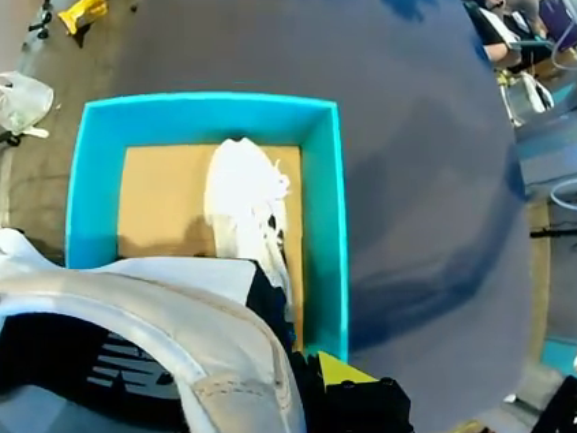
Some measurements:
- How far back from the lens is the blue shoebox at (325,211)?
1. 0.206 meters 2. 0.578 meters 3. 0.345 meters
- 3.
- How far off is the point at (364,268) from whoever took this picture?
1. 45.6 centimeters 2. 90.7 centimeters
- 1.
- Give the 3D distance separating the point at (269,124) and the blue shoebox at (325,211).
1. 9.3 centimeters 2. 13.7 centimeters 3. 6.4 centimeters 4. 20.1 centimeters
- 2.
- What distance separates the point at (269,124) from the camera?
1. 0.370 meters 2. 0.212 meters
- 1.
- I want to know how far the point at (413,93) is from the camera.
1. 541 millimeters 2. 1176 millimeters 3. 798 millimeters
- 1.
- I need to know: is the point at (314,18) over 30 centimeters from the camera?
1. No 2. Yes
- 2.
